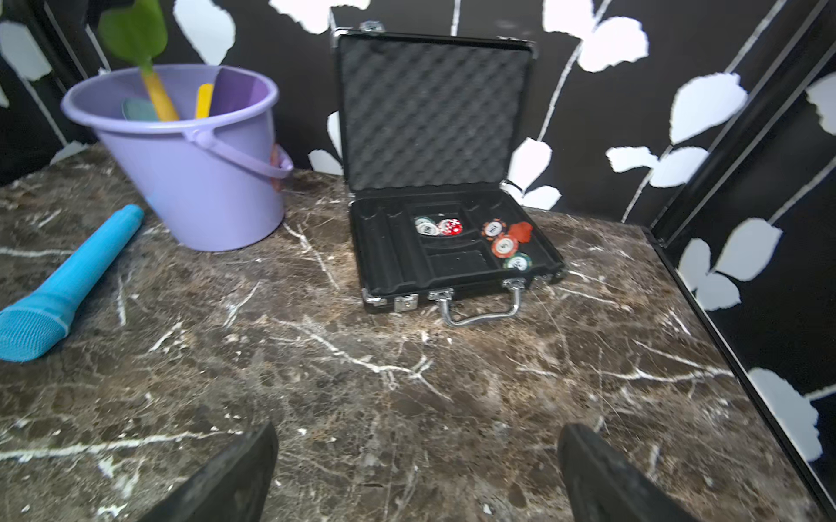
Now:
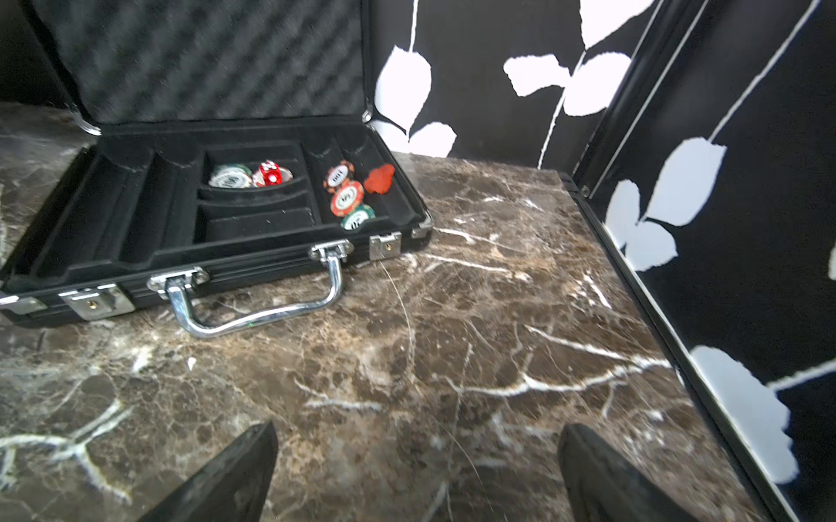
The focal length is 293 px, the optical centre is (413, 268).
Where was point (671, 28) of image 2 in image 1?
[742, 136]
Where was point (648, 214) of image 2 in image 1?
[717, 268]
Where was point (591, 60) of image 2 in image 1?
[676, 152]
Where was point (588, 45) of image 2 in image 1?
[675, 142]
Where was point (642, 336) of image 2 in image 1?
[713, 355]
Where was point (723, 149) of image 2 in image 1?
[779, 231]
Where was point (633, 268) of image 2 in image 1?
[703, 308]
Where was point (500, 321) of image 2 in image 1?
[616, 335]
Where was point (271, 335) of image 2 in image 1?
[484, 329]
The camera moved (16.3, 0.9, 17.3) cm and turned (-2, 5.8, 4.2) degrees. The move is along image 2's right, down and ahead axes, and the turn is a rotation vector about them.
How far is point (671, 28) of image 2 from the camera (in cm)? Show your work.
In image 1: (742, 136)
Lens distortion: small, but non-square pixels can throw off triangulation
Depth ≈ 34.4 cm
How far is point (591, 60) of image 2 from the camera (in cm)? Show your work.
In image 1: (676, 152)
Lens distortion: small, but non-square pixels can throw off triangulation
Depth ≈ 38.7 cm
